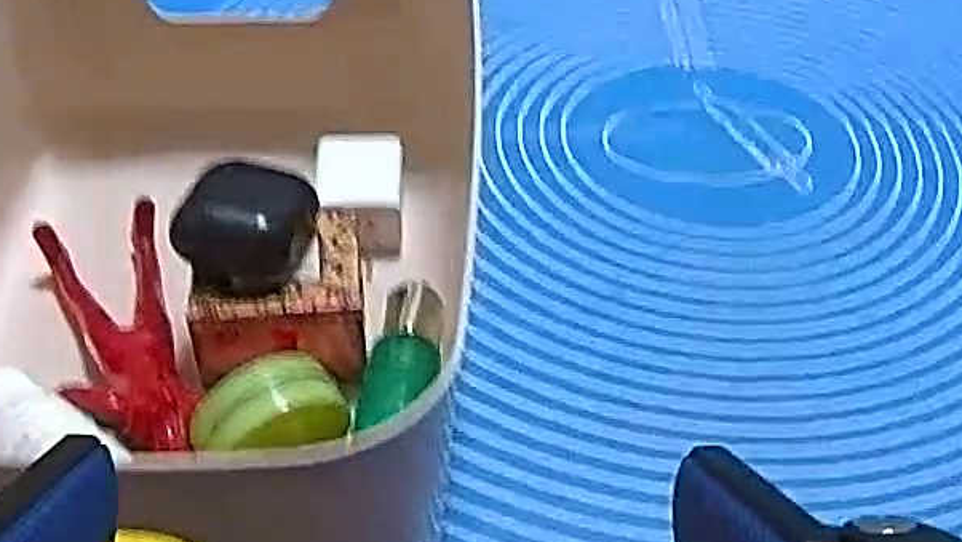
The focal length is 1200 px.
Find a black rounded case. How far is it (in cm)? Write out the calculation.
Location: (250, 226)
Opposite edges: (169, 231), (316, 227)
Apparent size = sqrt((316 - 169)^2 + (231 - 227)^2) = 147 px
Real size: about 4.9 cm
Distance from the camera = focal length * real size / apparent size = 1200 * 4.9 / 147 = 40.0 cm
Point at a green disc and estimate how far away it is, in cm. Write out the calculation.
Location: (274, 410)
Opposite edges: (197, 408), (345, 394)
Apparent size = sqrt((345 - 197)^2 + (408 - 394)^2) = 149 px
Real size: about 4.3 cm
Distance from the camera = focal length * real size / apparent size = 1200 * 4.3 / 149 = 34.6 cm
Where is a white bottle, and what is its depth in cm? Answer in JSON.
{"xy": [10, 414], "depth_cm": 35.4}
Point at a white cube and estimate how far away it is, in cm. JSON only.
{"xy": [361, 175], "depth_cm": 46.1}
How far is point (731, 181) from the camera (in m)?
0.500
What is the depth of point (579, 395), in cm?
40.6
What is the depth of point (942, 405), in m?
0.390
